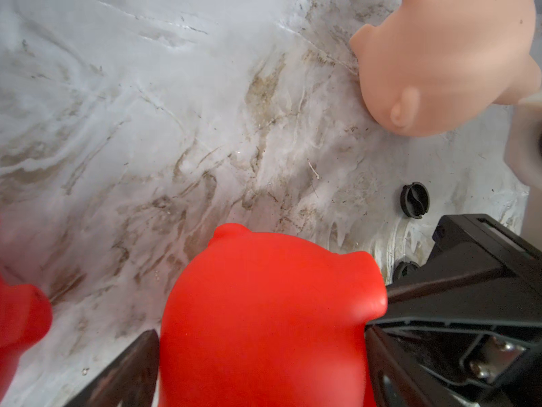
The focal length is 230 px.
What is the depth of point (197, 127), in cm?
16.6
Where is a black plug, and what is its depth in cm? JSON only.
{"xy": [415, 199], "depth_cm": 23.5}
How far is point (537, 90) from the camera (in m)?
0.175
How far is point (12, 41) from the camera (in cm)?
13.1
